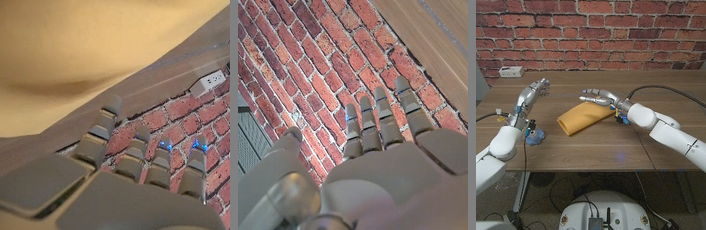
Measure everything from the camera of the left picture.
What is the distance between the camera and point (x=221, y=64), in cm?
73.8 centimeters
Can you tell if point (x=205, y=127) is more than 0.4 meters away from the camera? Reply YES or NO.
YES
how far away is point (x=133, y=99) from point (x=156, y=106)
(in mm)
210 millimeters
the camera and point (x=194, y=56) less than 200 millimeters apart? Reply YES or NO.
NO
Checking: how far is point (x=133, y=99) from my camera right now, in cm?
53.4 centimeters
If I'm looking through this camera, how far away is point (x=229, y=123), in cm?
79.5 centimeters
